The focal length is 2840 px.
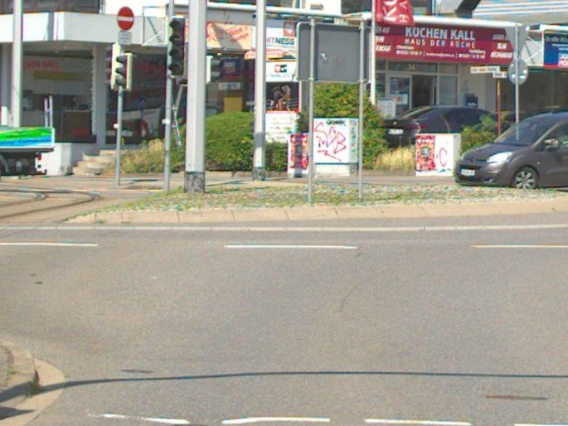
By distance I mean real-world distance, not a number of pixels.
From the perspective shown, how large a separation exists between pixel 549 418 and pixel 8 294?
9.56 m

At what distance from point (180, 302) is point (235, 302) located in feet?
1.71

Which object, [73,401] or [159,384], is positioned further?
[159,384]

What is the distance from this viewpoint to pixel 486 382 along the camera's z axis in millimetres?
16653

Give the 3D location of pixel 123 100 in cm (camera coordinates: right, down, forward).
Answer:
(-435, -305, 7750)

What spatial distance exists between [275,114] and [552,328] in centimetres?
5211

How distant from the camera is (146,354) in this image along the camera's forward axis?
1787 cm

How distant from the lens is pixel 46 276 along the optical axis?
25962 millimetres

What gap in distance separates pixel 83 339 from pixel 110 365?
6.87 ft

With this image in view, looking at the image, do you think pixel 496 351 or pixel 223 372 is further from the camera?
pixel 496 351

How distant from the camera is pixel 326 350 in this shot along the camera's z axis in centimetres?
1873

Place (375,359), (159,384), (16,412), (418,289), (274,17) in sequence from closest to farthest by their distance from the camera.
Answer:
(16,412), (159,384), (375,359), (418,289), (274,17)

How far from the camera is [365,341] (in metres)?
19.5

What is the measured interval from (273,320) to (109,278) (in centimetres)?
470

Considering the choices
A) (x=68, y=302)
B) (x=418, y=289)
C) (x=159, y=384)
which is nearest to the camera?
(x=159, y=384)

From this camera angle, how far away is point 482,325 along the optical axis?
21300 mm

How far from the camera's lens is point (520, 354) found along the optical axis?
1859cm

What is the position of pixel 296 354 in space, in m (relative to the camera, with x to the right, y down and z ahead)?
(0.08, 0.90, 18.23)

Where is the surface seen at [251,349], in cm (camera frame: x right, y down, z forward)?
(-21, 89, 1873)

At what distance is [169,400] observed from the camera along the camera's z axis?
15.2 metres

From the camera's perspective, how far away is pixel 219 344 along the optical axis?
18.8 metres

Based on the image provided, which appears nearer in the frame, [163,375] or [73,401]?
[73,401]

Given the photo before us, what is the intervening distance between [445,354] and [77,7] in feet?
188
